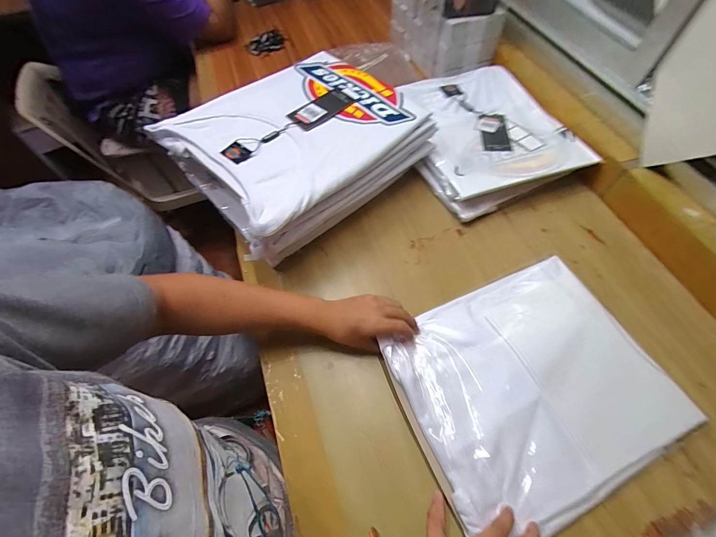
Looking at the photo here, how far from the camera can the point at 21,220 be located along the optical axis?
2.137 feet

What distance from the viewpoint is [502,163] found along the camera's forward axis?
564 millimetres

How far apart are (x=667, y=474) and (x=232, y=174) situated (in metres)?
0.629

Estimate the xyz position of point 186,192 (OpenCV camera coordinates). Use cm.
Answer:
(-62.7, -27.9, 122.4)

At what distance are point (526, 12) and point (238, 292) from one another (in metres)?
0.781

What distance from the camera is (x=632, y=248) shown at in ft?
1.746

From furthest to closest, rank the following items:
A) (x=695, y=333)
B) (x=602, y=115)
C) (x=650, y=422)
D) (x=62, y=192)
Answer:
(x=62, y=192) > (x=602, y=115) > (x=695, y=333) > (x=650, y=422)

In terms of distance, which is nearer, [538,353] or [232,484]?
[232,484]

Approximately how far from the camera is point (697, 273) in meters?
0.480

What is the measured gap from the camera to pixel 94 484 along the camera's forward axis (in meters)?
0.179

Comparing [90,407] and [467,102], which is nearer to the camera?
[90,407]

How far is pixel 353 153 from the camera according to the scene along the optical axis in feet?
1.572

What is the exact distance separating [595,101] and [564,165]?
0.172 m

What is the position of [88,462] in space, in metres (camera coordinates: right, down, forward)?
(-0.146, 0.105, 0.181)

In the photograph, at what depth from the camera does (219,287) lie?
377 millimetres

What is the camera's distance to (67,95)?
0.963 metres

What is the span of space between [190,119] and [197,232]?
0.952 metres

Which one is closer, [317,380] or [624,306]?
[317,380]

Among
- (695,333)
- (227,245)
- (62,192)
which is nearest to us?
(695,333)

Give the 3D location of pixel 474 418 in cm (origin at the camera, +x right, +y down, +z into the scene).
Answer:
(13.3, 17.2, 38.2)

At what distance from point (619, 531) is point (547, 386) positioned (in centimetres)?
14.9

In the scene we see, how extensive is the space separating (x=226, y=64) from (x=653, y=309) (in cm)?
106.5

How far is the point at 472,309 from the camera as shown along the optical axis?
18.24 inches
